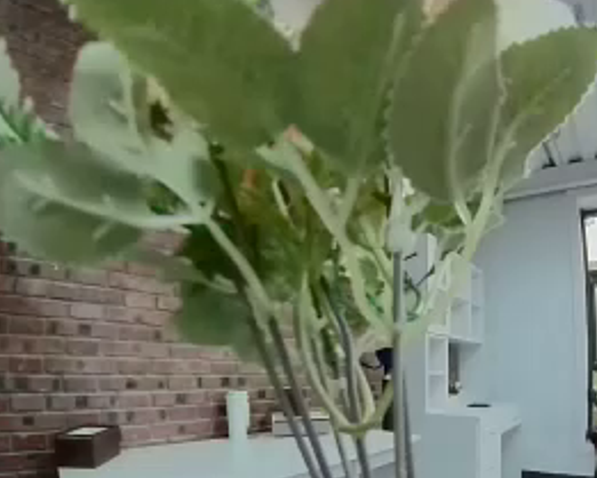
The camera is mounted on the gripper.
Estimate the distance that separates the surface at (572, 412) and the surface at (490, 314). Measure in m. Format: JSON
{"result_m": 1.19}
camera to the surface at (490, 314) longer than camera to the surface at (531, 472)? Format: JSON
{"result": true}
The surface at (465, 360) is how far from the camera in m? Format: JSON
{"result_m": 2.45}
the surface at (513, 392) vs the surface at (572, 412), which is further away
Format: JSON
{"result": "surface at (513, 392)"}
For this image, is the surface at (584, 216) less than 6 m away from the camera? Format: JSON
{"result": true}
Give me the direct distance from the surface at (531, 472) to the surface at (513, 392). Measure in m. Format: JSON
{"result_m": 0.76}
Find the real distance, not the image one, between the surface at (465, 360) and the surface at (595, 271). Measure in m. Format: JSON
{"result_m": 1.54}
